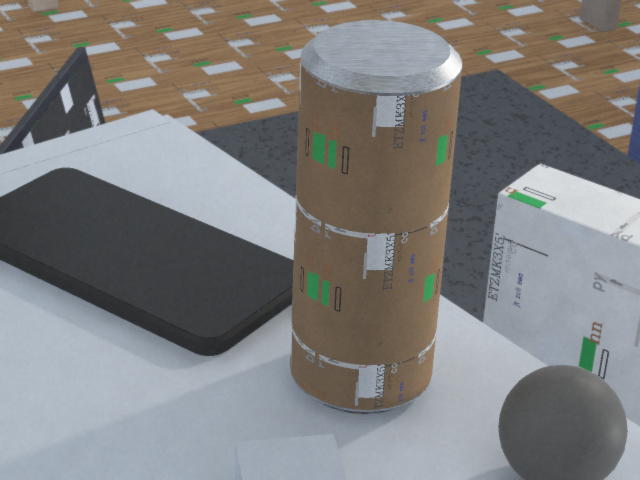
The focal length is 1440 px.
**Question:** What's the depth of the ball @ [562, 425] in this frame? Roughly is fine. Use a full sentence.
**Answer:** Looking through the camera, the ball @ [562, 425] is about 46 centimeters away.

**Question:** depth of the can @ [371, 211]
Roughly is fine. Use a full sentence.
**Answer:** In camera coordinates, the can @ [371, 211] has a depth of 47 centimeters.

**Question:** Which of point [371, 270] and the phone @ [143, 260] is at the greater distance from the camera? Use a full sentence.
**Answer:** Out of point [371, 270] and the phone @ [143, 260], the one further from the camera is the phone @ [143, 260].

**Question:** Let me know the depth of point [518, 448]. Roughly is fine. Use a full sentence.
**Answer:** Seen from the camera, point [518, 448] lies at a depth of 47 centimeters.

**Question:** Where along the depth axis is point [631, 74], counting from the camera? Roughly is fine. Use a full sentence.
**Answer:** From the viewpoint of this photo, point [631, 74] is 338 centimeters away.

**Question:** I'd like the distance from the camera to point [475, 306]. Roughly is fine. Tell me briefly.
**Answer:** The depth of point [475, 306] is 133 centimeters.

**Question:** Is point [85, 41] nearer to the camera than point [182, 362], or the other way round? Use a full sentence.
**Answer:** From the camera's viewpoint, the closer of point [182, 362] and point [85, 41] is point [182, 362].

